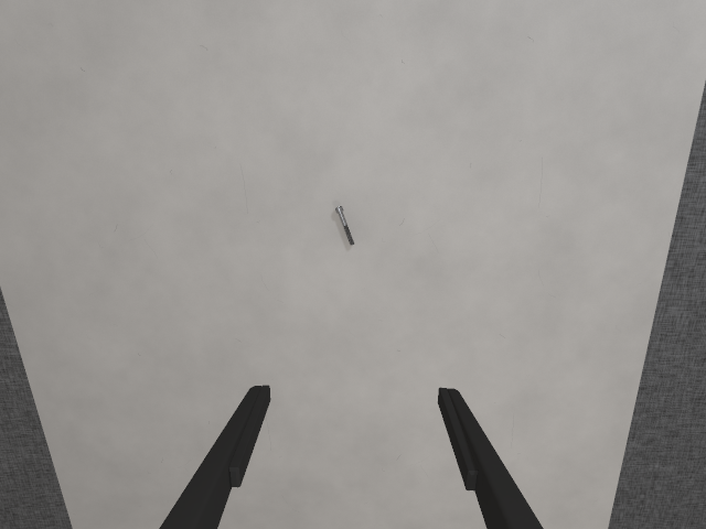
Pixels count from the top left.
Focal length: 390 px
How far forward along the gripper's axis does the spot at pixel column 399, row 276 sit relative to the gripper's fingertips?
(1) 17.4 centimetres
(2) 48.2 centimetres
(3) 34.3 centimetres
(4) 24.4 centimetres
(4) 24.4 centimetres
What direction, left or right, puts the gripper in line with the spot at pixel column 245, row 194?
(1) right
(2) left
(2) left
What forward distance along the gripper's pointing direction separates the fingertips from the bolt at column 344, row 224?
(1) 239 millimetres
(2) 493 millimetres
(1) 239 millimetres
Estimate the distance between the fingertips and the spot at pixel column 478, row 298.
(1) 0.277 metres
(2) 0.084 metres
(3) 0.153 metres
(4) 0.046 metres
(1) 0.277 metres
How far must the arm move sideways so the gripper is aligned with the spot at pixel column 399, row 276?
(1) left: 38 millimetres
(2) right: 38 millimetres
(2) right: 38 millimetres
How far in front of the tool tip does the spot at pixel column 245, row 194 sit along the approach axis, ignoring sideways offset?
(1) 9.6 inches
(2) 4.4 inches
(1) 9.6 inches
